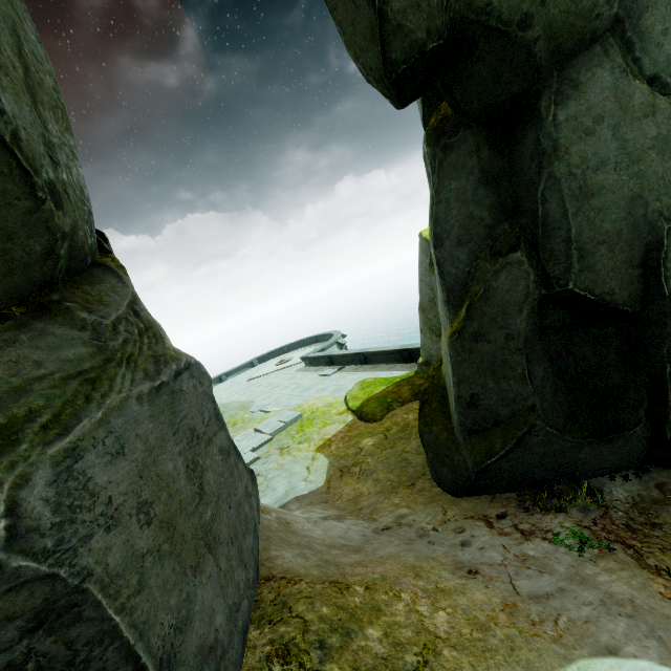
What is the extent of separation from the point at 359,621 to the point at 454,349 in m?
4.03

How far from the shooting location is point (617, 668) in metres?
2.76

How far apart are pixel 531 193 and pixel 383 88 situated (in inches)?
103

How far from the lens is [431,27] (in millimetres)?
4254

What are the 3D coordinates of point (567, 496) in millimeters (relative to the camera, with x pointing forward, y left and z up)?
(5262, -3642, -2524)

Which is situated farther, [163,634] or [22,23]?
[22,23]

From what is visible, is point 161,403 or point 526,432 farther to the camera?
point 526,432

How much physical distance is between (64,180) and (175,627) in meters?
2.80

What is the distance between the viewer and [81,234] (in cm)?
231

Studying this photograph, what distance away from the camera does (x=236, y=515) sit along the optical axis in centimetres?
288

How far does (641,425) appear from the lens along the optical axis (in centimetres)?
503

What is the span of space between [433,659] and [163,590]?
2.32 metres

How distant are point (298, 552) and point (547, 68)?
688 cm

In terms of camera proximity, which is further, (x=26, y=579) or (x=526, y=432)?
(x=526, y=432)

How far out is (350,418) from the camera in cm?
1198

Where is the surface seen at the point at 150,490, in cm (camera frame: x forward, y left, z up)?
(191, 105, -88)

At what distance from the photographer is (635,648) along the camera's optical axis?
2920mm

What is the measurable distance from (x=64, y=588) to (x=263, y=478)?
9404 mm

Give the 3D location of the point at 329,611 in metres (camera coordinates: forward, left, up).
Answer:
(3.05, 0.05, -2.51)

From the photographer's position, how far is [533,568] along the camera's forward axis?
407 cm

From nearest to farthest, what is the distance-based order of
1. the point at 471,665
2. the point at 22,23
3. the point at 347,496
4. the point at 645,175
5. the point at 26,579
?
the point at 26,579, the point at 22,23, the point at 471,665, the point at 645,175, the point at 347,496

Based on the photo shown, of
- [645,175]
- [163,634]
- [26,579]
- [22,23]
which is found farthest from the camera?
[645,175]

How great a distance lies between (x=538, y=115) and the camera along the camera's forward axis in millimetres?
4434
